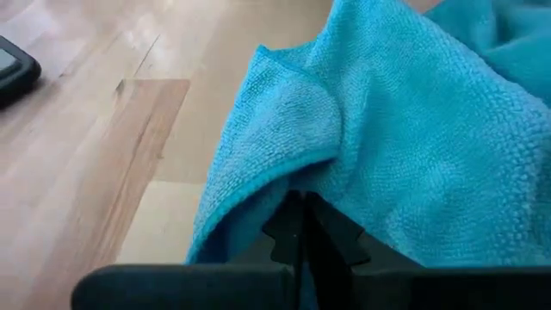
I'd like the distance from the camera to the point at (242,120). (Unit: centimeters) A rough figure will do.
About 12 cm.
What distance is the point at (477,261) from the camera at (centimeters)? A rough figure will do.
About 9 cm.
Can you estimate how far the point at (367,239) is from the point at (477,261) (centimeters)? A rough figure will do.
About 5 cm.
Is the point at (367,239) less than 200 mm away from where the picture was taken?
Yes.
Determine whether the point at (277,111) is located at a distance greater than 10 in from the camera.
No.
